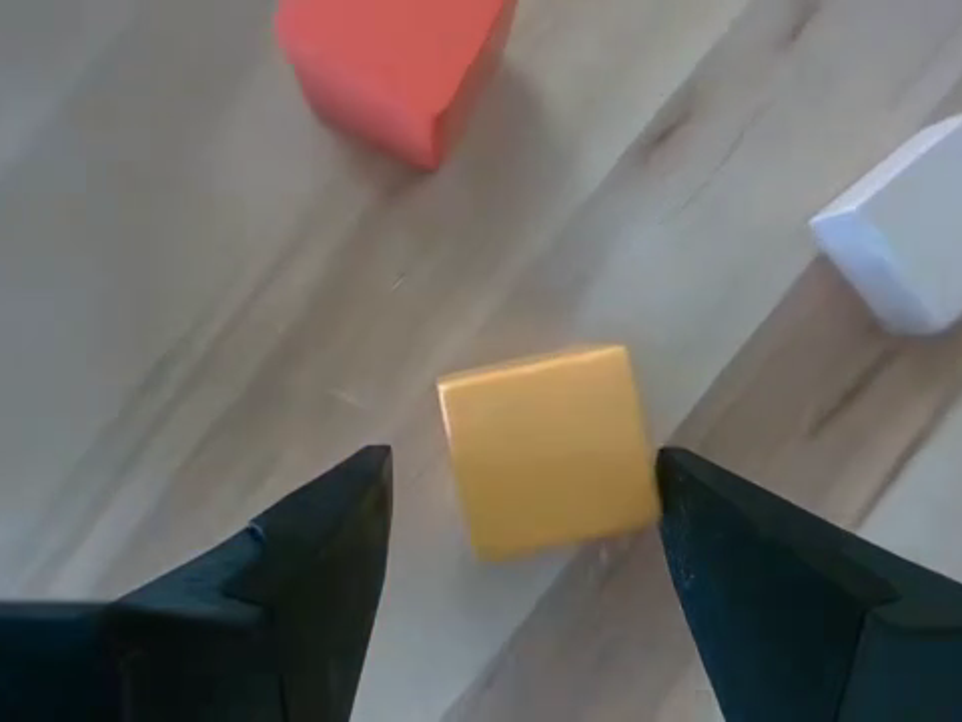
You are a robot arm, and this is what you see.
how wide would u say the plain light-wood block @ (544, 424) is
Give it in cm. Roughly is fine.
3 cm
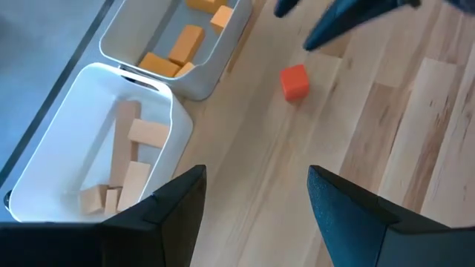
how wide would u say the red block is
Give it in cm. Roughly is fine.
3 cm
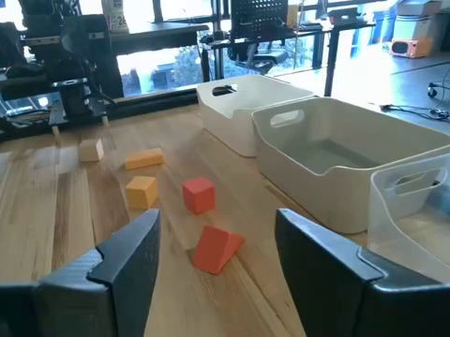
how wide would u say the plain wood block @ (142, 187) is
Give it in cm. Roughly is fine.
4 cm
